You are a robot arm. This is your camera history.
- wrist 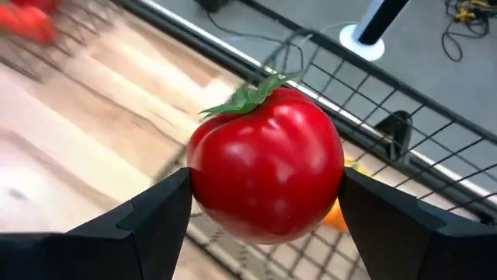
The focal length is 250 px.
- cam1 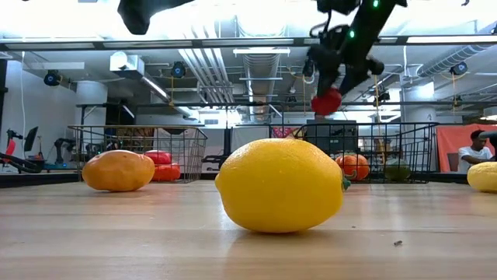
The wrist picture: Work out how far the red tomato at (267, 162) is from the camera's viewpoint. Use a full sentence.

The photo places the red tomato at (267, 162) at a depth of 86 millimetres.

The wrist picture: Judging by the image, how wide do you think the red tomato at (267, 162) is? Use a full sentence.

The physical width of the red tomato at (267, 162) comes out to 61 millimetres.

